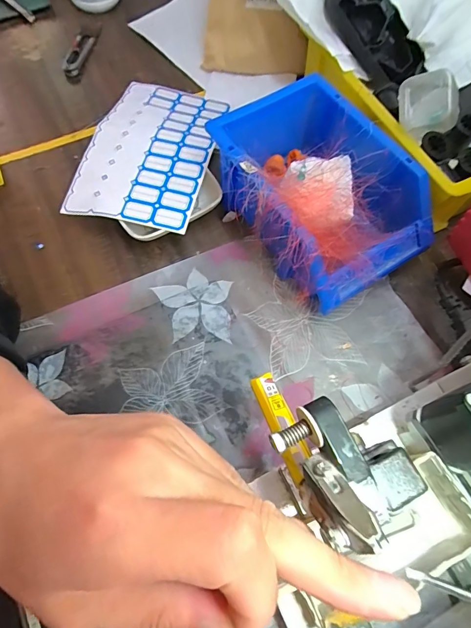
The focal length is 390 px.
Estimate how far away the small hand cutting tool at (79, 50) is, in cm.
47.7
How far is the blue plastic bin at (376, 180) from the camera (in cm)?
33.5
